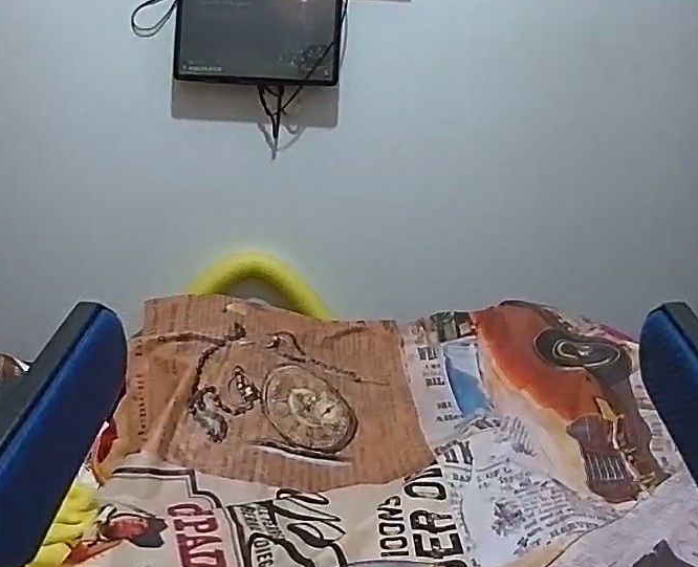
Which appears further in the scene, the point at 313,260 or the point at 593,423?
the point at 313,260

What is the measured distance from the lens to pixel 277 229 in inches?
65.06

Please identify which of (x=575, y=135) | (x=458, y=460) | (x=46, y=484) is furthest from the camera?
(x=575, y=135)

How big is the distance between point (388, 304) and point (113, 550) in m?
1.308

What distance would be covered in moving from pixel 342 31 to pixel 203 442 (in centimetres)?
114.2

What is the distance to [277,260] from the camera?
66.00 inches

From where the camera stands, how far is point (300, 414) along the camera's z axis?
2.662ft

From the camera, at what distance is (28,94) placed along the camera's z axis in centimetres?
148.2

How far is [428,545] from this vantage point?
1.771 ft

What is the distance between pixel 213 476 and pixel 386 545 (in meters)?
0.247

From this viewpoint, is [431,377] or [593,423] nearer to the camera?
[593,423]

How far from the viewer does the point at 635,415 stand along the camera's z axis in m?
0.821

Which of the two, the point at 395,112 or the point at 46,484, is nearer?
the point at 46,484

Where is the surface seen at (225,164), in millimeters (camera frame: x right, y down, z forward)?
(-313, -295, 1590)

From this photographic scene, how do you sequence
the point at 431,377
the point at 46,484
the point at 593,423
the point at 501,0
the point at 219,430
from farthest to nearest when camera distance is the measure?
1. the point at 501,0
2. the point at 431,377
3. the point at 593,423
4. the point at 219,430
5. the point at 46,484

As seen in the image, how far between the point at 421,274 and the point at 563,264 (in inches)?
16.33

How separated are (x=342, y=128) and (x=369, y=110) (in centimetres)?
8.3

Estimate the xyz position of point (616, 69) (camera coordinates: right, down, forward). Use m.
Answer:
(0.754, -0.574, 1.618)

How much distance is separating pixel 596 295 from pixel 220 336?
1.321 meters

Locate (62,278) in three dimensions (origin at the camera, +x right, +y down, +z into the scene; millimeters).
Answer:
(-774, 17, 1633)

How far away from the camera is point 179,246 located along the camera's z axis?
5.381ft

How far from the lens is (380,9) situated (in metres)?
1.510

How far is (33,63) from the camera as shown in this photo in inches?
57.46
